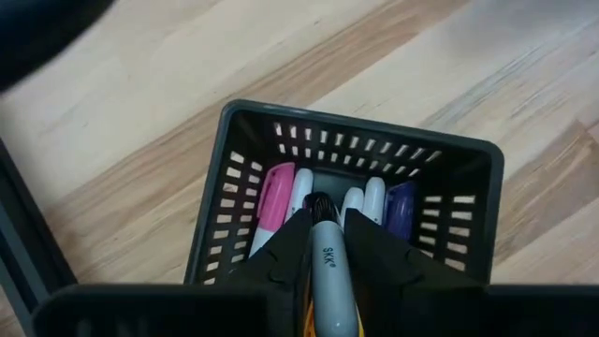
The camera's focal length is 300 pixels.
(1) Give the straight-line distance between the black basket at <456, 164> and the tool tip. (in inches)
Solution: About 2.6 in
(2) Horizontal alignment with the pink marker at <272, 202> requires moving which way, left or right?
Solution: Left
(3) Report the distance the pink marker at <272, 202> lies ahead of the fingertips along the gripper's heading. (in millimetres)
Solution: About 51 mm
